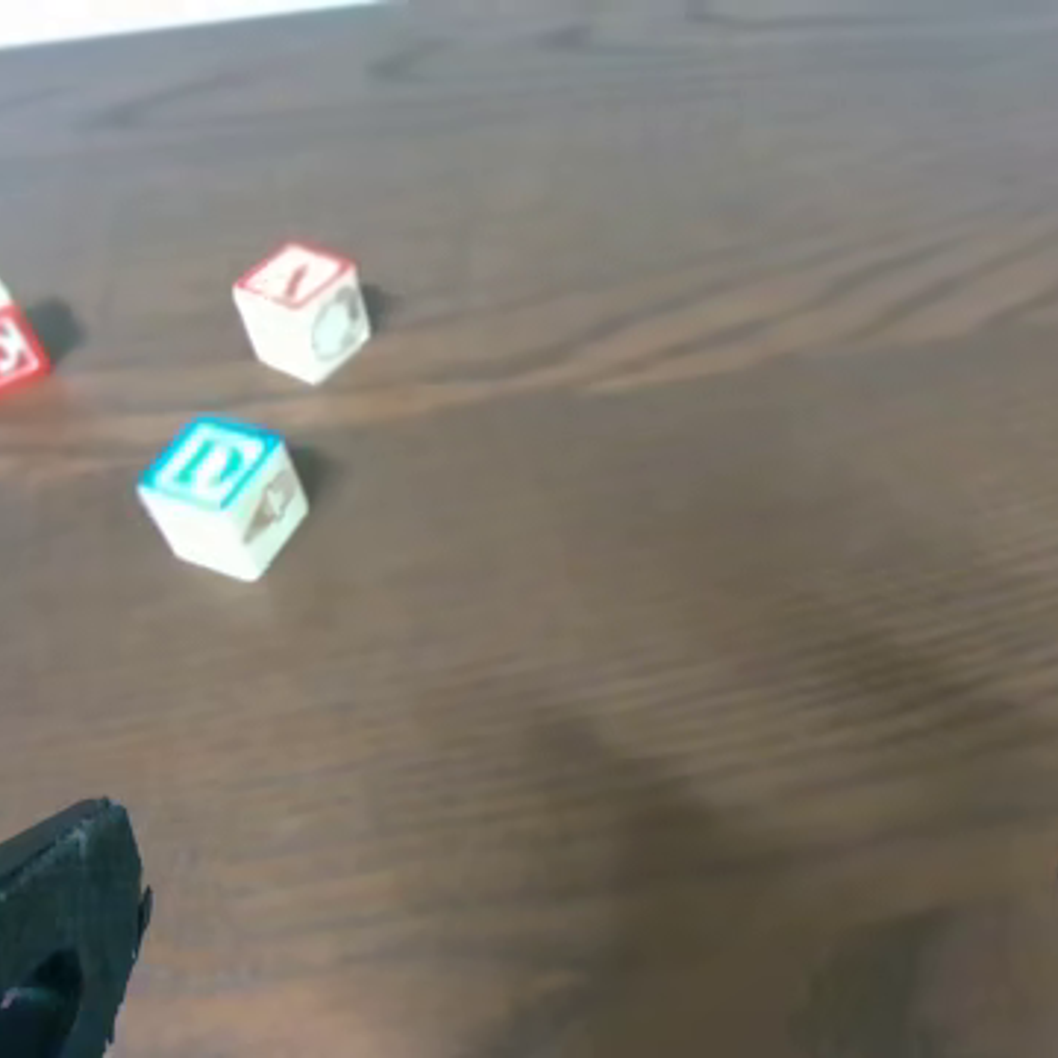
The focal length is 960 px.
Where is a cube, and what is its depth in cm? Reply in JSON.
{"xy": [221, 489], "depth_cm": 25.5}
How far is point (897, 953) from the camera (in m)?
0.202
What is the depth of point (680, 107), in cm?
44.0
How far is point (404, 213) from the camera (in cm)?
39.1
